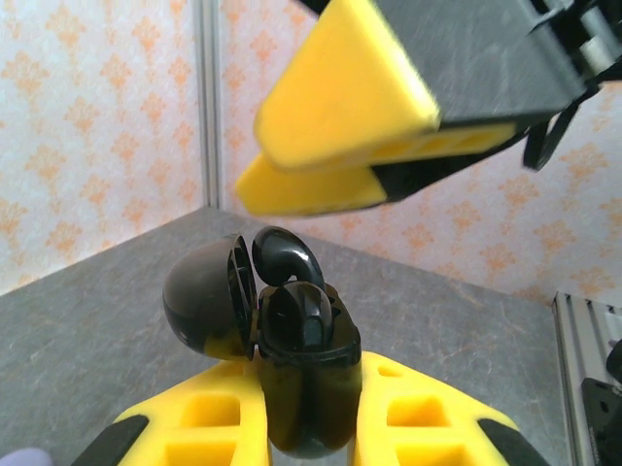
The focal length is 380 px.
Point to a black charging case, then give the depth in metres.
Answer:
(306, 374), 0.065 metres

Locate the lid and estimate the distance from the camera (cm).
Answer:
(199, 301), 6.6 cm

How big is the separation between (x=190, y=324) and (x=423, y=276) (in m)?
0.634

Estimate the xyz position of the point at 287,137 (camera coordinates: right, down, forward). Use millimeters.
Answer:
(-4, -22, 86)

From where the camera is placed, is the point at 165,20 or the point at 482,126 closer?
the point at 482,126

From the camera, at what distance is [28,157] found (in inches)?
21.58

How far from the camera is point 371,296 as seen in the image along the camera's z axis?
1.940 feet

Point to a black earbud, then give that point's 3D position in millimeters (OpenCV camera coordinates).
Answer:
(287, 260), at (-4, 5, 78)

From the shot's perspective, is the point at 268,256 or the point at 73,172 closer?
the point at 268,256

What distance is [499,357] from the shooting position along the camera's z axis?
0.487 metres

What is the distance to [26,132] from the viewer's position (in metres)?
0.538

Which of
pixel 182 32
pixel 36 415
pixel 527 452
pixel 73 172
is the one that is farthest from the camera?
pixel 182 32

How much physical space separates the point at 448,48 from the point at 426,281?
60.6 centimetres

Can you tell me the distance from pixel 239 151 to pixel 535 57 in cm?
80.4

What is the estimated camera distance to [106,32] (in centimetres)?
60.3

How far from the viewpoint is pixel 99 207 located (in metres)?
0.669

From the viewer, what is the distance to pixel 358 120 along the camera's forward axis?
7.9 cm

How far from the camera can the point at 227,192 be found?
900mm

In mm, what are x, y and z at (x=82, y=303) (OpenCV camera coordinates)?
(-312, 97, 529)

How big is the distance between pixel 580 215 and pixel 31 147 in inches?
32.67
